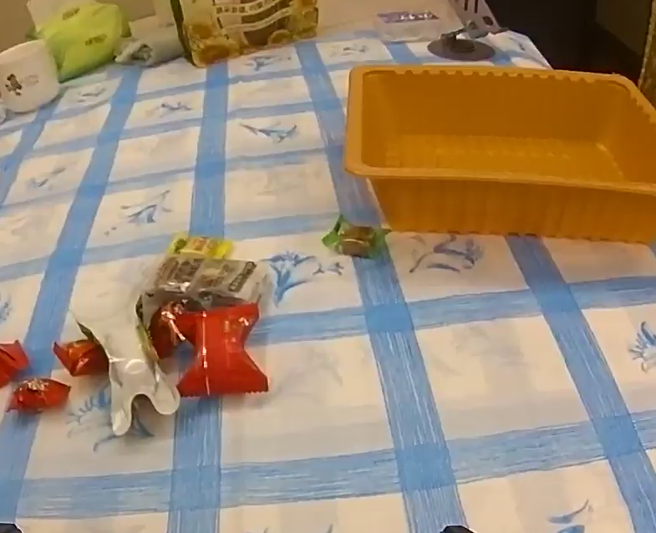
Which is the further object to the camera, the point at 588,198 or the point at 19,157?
the point at 19,157

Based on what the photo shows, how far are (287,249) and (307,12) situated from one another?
504 mm

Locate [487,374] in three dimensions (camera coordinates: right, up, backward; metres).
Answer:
(0.096, -0.061, -0.360)

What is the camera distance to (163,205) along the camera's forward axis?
0.529 meters

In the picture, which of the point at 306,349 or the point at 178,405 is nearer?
the point at 178,405

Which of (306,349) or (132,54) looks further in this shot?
(132,54)

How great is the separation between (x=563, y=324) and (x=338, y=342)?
0.149 metres

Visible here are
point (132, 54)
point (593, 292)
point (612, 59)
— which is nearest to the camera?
point (593, 292)

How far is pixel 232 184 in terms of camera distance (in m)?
0.547

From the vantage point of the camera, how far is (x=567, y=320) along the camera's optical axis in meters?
0.392

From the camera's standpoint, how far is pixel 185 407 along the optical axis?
353mm

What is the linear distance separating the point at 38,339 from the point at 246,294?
15.6 cm

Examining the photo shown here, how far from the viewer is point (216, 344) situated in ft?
1.146

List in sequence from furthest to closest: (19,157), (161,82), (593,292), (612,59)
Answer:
(612,59) → (161,82) → (19,157) → (593,292)

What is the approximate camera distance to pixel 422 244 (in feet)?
1.504

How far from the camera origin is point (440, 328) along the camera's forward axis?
1.285 ft

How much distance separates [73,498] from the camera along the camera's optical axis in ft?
1.001

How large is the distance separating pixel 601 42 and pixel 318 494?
128.35 inches

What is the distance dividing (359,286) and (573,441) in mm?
177

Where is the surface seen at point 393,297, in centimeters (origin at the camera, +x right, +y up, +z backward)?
(4.3, -2.0, -41.7)

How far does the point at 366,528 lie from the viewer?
287 millimetres

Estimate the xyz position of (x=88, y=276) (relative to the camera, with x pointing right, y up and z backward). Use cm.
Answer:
(-18.4, -0.5, -46.1)

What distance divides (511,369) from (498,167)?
0.241 metres
